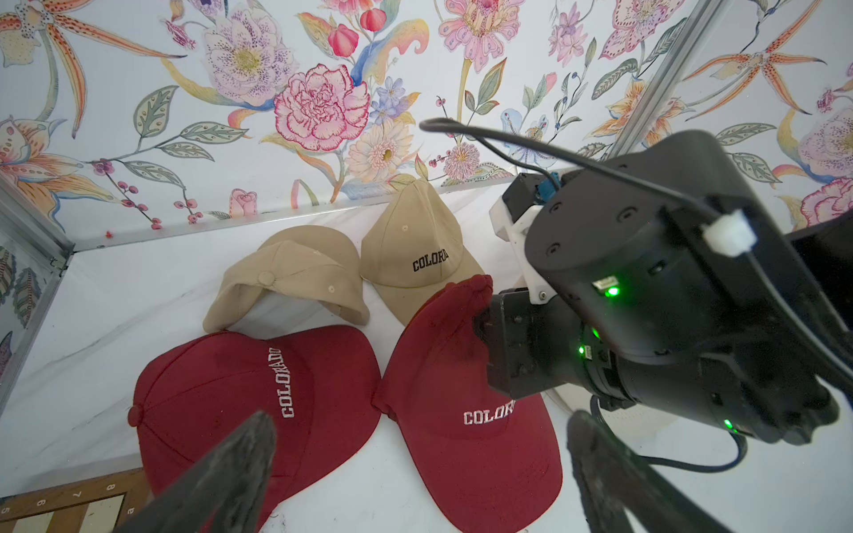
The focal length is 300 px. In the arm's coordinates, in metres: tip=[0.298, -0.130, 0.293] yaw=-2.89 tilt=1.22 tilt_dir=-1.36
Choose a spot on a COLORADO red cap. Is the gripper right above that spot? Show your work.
COLORADO red cap: at (481, 441)
Spot straight below the gripper: (393, 516)
Error right in the image ≈ 0.081 m
Error up in the image ≈ 0.049 m
Image right, in the arm's axes = (cos(yaw), sin(yaw)) = (cos(-2.89), sin(-2.89)) = (-0.969, -0.249)
Image up, in the arm's axes = (-sin(yaw), cos(yaw)) = (0.249, -0.969)
Move = error right * image right + error up * image up = 0.081 * (-0.969, -0.249) + 0.049 * (0.249, -0.969) = (-0.066, -0.068) m
Target = tip + move = (0.298, -0.130) + (-0.066, -0.068) = (0.232, -0.198) m
Length of the move = sqrt((-0.066)^2 + (-0.068)^2) = 0.095 m
Lined up (within 0.02 m)? 0.095 >= 0.02, so no
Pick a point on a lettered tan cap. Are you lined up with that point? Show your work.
Lettered tan cap: at (303, 263)
Spot straight below the gripper: (393, 516)
Error right in the image ≈ -0.123 m
Error up in the image ≈ 0.212 m
Image right, in the arm's axes = (cos(yaw), sin(yaw)) = (cos(-2.89), sin(-2.89)) = (-0.969, -0.249)
Image up, in the arm's axes = (-sin(yaw), cos(yaw)) = (0.249, -0.969)
Move = error right * image right + error up * image up = -0.123 * (-0.969, -0.249) + 0.212 * (0.249, -0.969) = (0.172, -0.175) m
Target = tip + move = (0.298, -0.130) + (0.172, -0.175) = (0.470, -0.305) m
Length of the move = sqrt(0.172^2 + (-0.175)^2) = 0.245 m
Lined up (within 0.02 m)? 0.245 >= 0.02, so no
